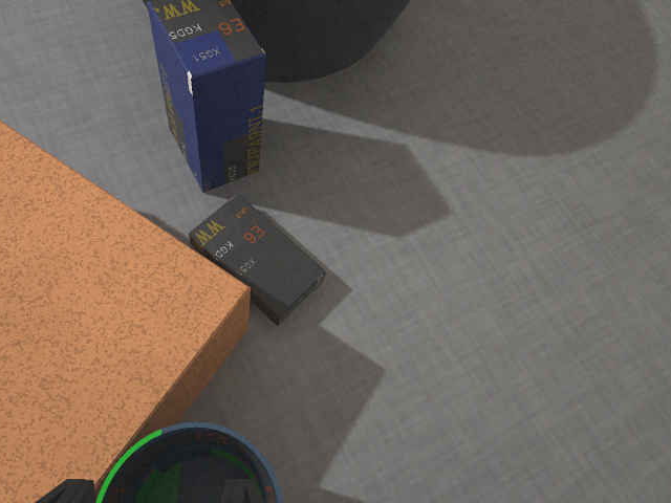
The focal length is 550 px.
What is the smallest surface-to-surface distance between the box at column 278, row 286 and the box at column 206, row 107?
Approx. 1.3 cm.
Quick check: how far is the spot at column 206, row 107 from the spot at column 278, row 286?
Approx. 8.1 cm.
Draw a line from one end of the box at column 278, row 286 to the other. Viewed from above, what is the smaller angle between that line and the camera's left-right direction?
Approx. 41°.
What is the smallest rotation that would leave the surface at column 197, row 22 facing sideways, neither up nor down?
Approx. 90°.
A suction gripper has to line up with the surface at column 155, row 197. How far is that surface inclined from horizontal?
Approx. 0°.
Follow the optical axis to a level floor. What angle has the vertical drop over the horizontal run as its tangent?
Approx. 63°.
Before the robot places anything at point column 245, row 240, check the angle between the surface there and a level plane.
Approx. 0°.
